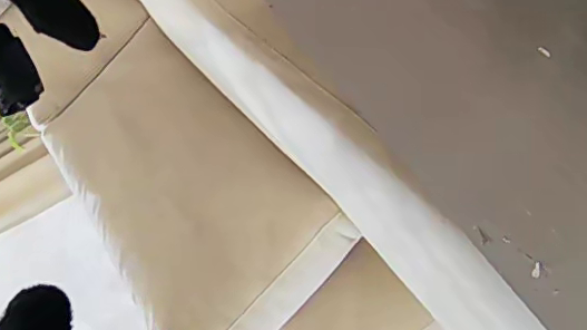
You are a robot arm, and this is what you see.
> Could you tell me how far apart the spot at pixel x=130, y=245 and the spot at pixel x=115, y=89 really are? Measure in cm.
My estimate is 23.5 centimeters.
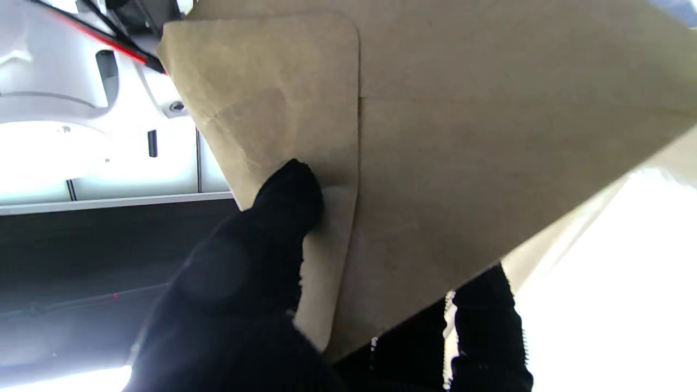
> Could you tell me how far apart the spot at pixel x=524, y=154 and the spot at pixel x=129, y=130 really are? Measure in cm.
My estimate is 23.0 centimeters.
